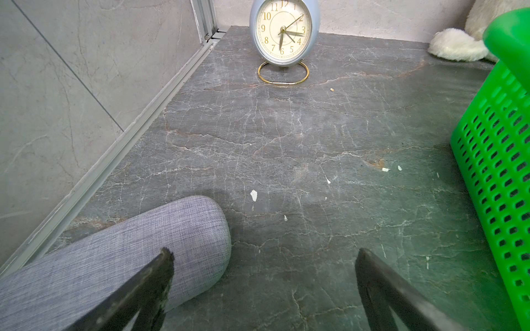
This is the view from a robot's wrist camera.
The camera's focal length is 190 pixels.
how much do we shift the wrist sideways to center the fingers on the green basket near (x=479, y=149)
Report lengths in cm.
17.2 cm to the right
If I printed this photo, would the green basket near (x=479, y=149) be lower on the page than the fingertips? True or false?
false
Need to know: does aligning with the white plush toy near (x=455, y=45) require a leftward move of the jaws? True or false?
false
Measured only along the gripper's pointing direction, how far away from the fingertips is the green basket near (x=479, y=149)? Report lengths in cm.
7.3 cm
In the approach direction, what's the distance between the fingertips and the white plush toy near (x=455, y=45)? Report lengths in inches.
9.5 in
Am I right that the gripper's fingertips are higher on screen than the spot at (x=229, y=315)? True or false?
true
